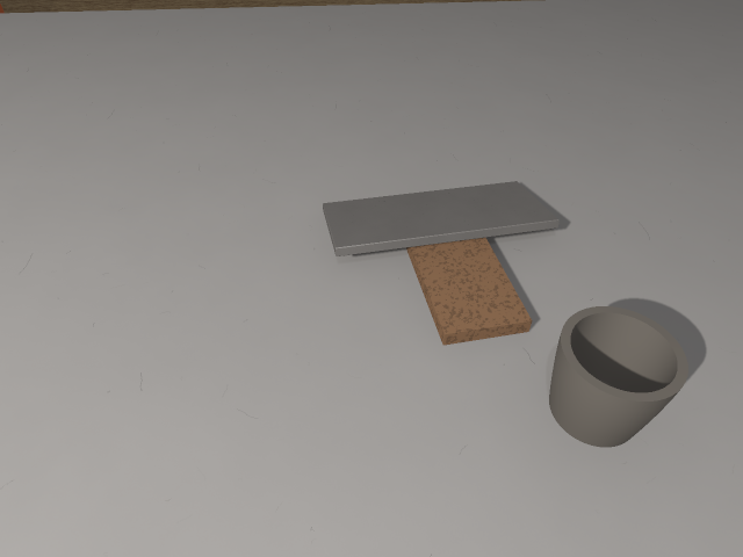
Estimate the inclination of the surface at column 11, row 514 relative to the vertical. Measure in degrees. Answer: 90
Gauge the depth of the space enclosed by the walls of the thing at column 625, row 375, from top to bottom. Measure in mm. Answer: 46
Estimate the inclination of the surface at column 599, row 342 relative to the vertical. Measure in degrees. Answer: 6
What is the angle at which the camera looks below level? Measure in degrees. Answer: 44
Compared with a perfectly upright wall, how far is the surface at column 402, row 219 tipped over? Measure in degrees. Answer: 80
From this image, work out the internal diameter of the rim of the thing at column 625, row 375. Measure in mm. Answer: 48
